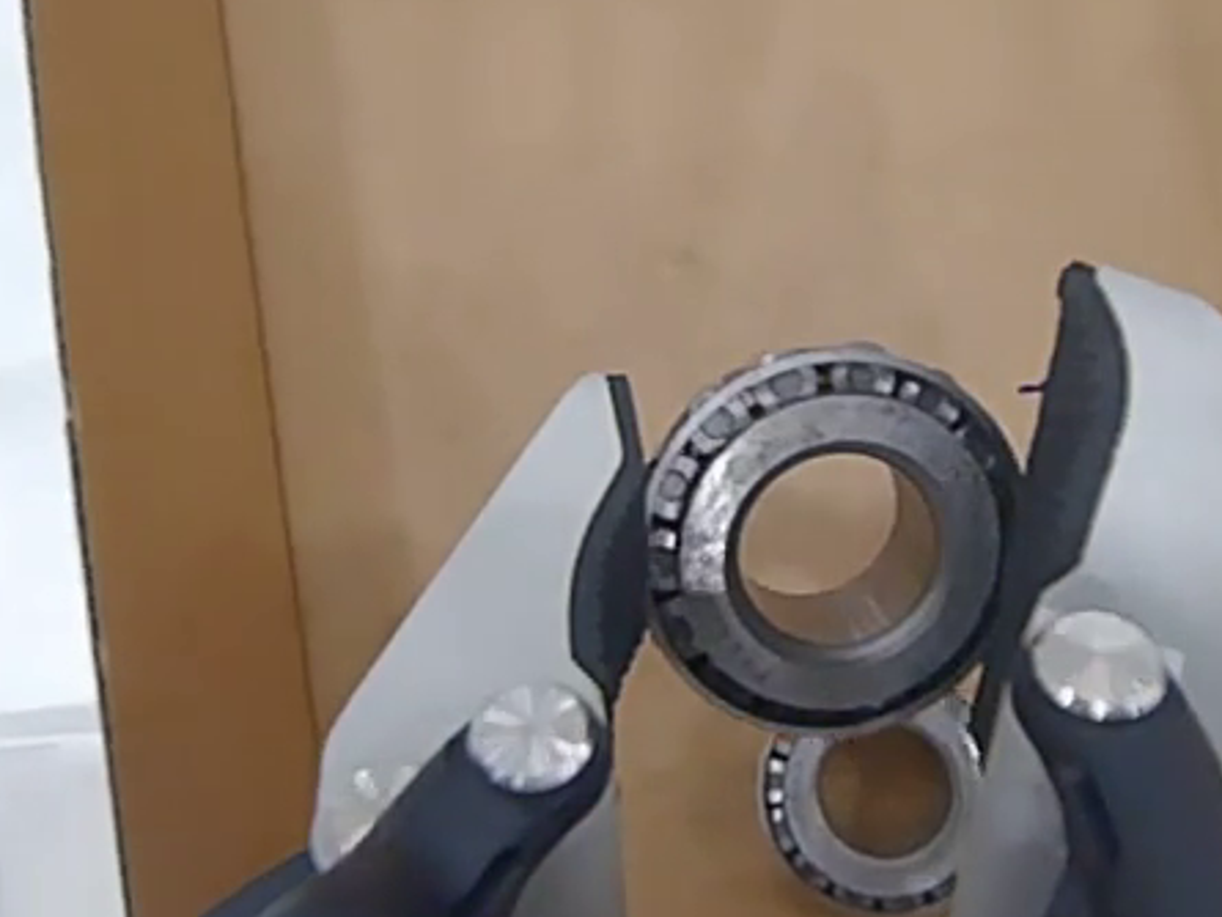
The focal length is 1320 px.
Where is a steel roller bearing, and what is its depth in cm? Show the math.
Pixel: (844, 652)
Edge pixels: (795, 728), (853, 345)
Size in the image = sqrt((853 - 795)**2 + (728 - 345)**2) = 387 px
True size ~ 3.8 cm
Distance from the camera = focal length * true size / size in the image = 1320 * 3.8 / 387 = 13.0 cm
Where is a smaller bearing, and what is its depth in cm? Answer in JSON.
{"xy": [844, 863], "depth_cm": 19.3}
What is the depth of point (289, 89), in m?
0.228
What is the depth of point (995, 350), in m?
0.216
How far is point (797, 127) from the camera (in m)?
0.223
